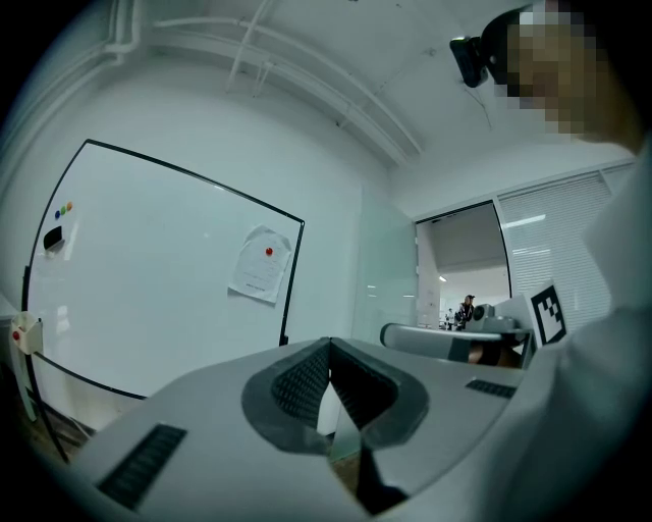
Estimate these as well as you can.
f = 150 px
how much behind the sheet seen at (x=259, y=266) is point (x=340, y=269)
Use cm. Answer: 68.7
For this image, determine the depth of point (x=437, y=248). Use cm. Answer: 286.0
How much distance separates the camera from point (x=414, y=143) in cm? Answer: 157.4
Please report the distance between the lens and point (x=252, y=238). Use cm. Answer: 59.3
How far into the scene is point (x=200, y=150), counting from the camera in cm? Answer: 72.2
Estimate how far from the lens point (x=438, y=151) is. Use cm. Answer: 148.0
